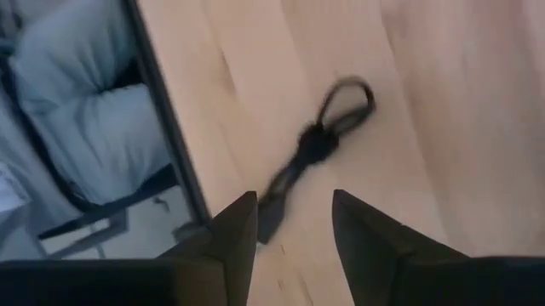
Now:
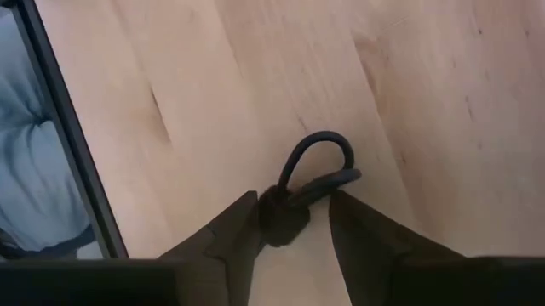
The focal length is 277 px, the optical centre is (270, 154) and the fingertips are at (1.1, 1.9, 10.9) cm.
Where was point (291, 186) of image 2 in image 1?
[328, 122]
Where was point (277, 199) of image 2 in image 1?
[318, 130]
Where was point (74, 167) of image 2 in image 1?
[161, 117]
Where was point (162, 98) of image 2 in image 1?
[231, 60]
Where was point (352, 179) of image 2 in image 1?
[372, 115]
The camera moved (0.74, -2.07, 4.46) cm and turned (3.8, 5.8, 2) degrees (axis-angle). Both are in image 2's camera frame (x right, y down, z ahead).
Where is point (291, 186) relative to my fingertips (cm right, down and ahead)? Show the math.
Match in image 1: (328, 122)
Lens distortion: small
Without the rotation = (328, 122) rotated by (-3.8, -5.8, -2) degrees = (298, 139)
Parallax in y = 139 - 186 = -47 px
Pixels from centre = 139 - 154 = -15 px
Depth = (focal length * move down - pixels from centre * move ahead) / parallax = (277 * (-2.07) - (-15) * 4.46) / (-47) = (-573.39 - (-66.9)) / (-47) = -506.49 / (-47) = 10.8 cm
Right of the camera = (x - centre x) * depth / focal length = (291 - 270) * 10.8 / 277 = 0.8 cm
Down from the camera = (y - centre y) * depth / focal length = (186 - 154) * 10.8 / 277 = 1.2 cm
Offset = (right, down, depth) - fingertips = (0.8, 1.2, 10.8) - (1.1, 1.9, 10.9) = (-0.3, -0.7, -0.1) cm
Between the fingers? yes
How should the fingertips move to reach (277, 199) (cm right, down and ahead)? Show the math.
Match in image 1: (318, 130)
Lens distortion: small
Without the rotation = (318, 130) rotated by (-3.8, -5.8, -2) degrees = (289, 147)
Parallax in y = 147 - 199 = -52 px
Pixels from centre = 147 - 154 = -7 px
Depth = (focal length * move down - pixels from centre * move ahead) / parallax = (277 * (-2.07) - (-7) * 4.46) / (-52) = (-573.39 - (-31.22)) / (-52) = -542.17 / (-52) = 10.4 cm
Right of the camera = (x - centre x) * depth / focal length = (277 - 270) * 10.4 / 277 = 0.3 cm
Down from the camera = (y - centre y) * depth / focal length = (199 - 154) * 10.4 / 277 = 1.7 cm
Offset = (right, down, depth) - fingertips = (0.3, 1.7, 10.4) - (1.1, 1.9, 10.9) = (-0.8, -0.2, -0.5) cm
Between the fingers? yes
